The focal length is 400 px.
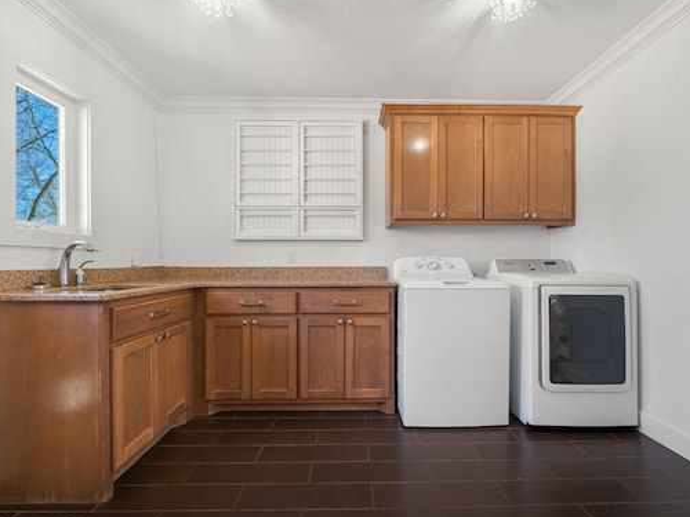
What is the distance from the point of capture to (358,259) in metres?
3.37

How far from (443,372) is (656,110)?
6.48ft

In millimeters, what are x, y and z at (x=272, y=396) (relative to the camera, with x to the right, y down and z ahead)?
(-483, 934, 2728)

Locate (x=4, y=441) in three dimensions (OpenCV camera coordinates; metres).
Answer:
(-1.42, 0.77, 1.74)

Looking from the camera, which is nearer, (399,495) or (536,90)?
(399,495)

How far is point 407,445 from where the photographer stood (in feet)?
7.33

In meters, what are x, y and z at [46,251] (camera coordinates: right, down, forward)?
(-1.55, -0.04, 2.15)

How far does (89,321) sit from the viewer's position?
174 cm

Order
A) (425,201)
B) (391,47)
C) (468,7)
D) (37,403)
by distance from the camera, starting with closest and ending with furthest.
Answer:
(37,403)
(468,7)
(391,47)
(425,201)

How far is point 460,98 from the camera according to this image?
322cm

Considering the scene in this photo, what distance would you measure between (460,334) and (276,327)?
48.0 inches

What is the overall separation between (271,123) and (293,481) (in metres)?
2.64

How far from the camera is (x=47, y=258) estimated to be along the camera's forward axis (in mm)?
2157

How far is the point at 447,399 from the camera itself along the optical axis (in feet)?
8.07

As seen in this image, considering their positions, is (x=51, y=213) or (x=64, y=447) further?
(x=51, y=213)

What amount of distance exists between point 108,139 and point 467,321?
8.66 ft

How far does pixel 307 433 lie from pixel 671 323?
2158mm

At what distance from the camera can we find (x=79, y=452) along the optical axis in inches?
68.6

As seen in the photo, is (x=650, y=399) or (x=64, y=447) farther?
(x=650, y=399)

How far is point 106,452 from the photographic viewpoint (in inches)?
69.2

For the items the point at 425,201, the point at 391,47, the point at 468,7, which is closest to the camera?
the point at 468,7

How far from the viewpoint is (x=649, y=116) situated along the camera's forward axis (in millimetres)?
2249

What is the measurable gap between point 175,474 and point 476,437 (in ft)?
5.37
